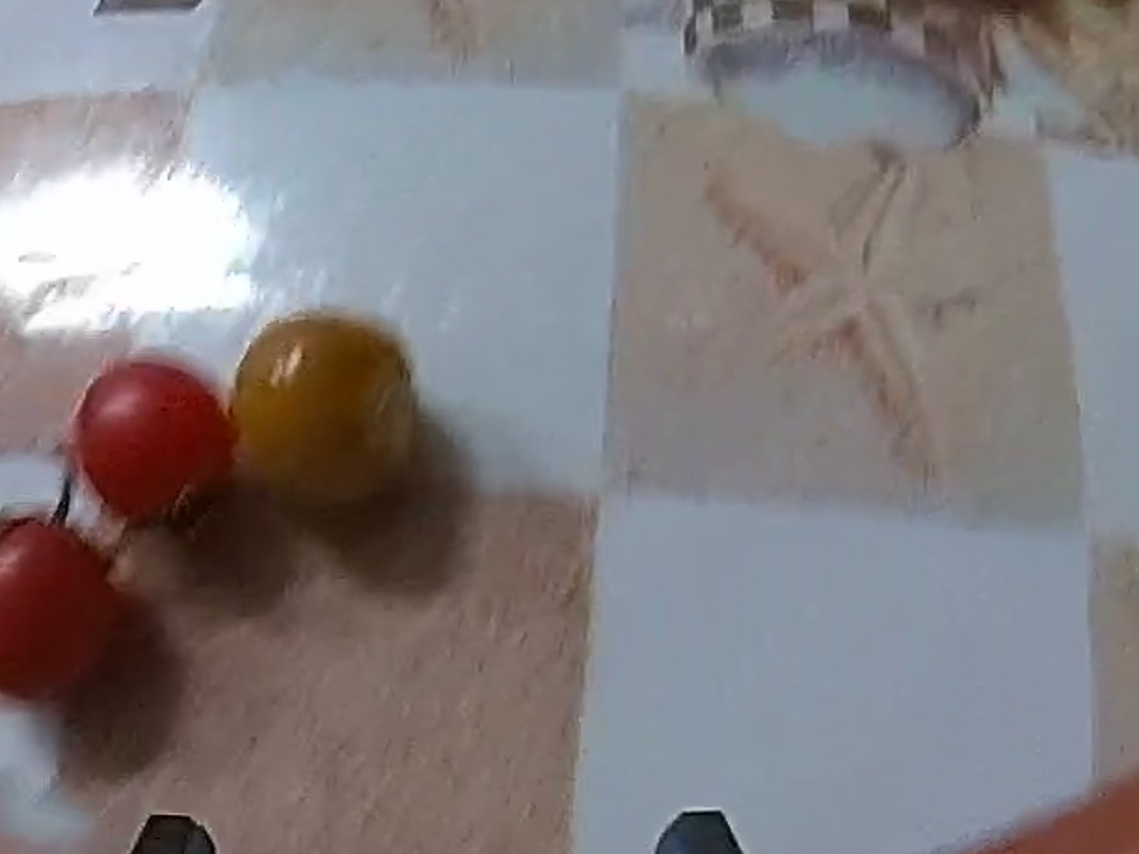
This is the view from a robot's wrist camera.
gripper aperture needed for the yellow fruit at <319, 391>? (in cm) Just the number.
2.2
